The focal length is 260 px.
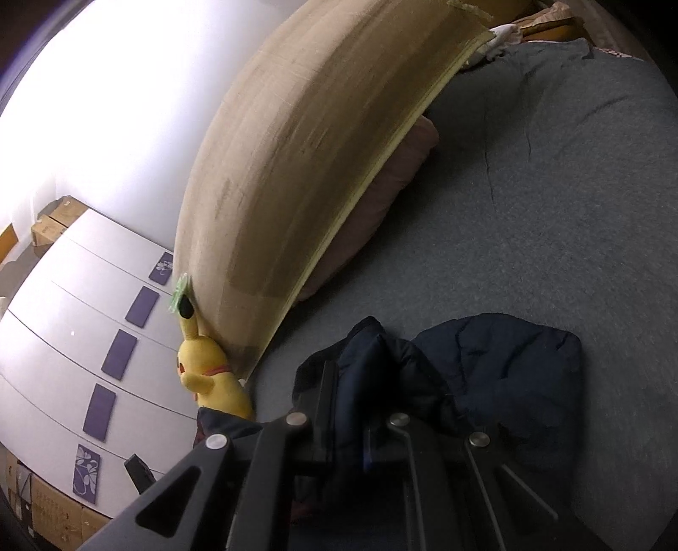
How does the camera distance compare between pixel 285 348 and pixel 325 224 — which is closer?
pixel 325 224

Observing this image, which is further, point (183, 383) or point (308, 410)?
point (183, 383)

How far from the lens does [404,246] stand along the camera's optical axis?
40.7cm

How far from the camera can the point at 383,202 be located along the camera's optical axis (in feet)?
1.50

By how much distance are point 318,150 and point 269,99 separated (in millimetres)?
142

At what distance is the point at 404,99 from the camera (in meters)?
0.28

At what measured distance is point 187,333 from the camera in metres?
0.63

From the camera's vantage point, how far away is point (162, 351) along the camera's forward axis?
4.268 ft

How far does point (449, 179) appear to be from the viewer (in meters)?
0.38

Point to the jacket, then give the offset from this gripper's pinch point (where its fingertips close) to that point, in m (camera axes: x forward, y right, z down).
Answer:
[508, 360], offset (0.031, 0.123, 0.010)

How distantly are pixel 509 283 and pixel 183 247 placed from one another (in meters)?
0.78

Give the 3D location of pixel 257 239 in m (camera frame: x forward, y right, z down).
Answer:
(0.452, -0.156, -0.108)

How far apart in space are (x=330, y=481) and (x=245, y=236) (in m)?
0.45

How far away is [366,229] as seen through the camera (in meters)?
0.49

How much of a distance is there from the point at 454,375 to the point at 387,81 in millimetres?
372

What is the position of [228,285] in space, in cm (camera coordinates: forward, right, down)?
(53.7, -25.4, -2.9)

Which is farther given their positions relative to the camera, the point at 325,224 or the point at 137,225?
the point at 137,225

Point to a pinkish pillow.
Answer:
(381, 190)

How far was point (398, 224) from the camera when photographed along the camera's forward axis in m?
0.45
